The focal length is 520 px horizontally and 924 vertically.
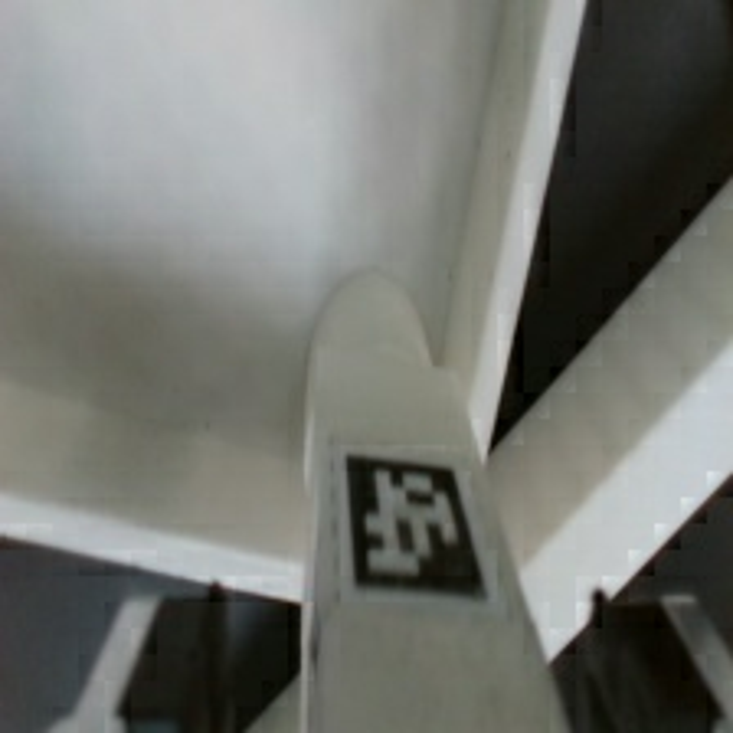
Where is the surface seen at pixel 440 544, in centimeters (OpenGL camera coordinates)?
(1.1, -1.6, -8.0)

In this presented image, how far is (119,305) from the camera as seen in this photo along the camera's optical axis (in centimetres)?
13.0

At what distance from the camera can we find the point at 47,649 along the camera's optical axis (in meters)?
0.156

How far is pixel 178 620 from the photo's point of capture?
0.079 meters

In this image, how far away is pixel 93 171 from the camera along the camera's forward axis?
12.2 cm

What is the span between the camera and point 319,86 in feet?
0.403

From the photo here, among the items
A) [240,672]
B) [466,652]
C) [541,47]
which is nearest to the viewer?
[466,652]

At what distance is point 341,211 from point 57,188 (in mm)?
67

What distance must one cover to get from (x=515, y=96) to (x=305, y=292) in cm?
5.8

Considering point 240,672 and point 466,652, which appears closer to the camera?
point 466,652

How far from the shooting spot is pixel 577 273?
0.144 m

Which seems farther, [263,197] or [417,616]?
[263,197]

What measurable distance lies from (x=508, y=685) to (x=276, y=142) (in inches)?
3.48

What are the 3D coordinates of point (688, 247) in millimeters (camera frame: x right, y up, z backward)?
(85, 17, -139)

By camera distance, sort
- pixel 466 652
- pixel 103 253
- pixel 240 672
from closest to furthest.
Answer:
pixel 466 652 < pixel 103 253 < pixel 240 672

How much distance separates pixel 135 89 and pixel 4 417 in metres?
0.057

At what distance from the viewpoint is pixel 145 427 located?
13.8 cm

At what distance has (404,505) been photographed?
8.5 centimetres

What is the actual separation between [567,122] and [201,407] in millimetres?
105

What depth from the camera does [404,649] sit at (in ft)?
0.223

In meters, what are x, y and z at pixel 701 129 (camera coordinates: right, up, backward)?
(0.088, 0.035, -0.138)

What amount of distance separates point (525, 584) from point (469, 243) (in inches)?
2.01

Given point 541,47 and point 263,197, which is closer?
point 541,47
